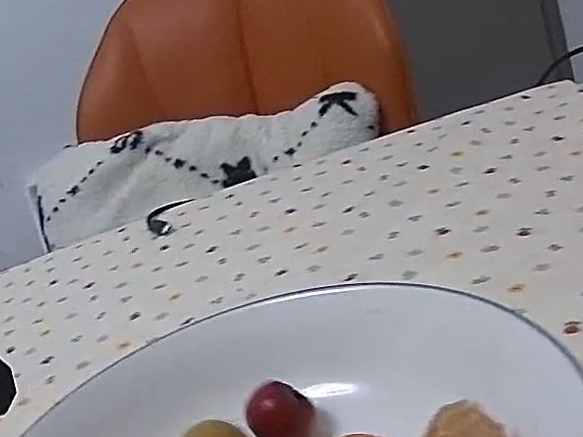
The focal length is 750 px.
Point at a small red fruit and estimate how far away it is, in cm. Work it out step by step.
Position in the image: (276, 411)
Endpoints: (249, 397), (307, 435)
Span in pixels = sqrt((307 - 249)**2 + (435 - 397)**2) = 69 px
Real span ~ 2.3 cm
Distance = focal length * real span / span in pixels = 750 * 2.3 / 69 = 25.0 cm
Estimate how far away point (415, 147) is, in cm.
49.5
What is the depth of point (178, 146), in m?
0.87
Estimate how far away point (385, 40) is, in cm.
78.3
